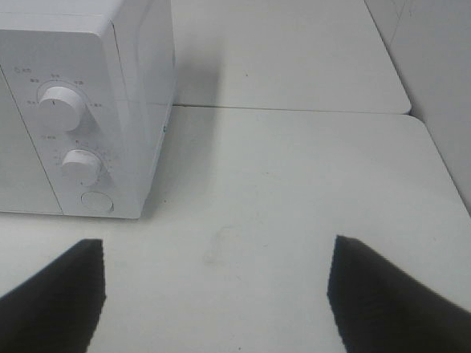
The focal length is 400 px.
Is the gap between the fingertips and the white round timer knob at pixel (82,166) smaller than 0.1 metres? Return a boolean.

False

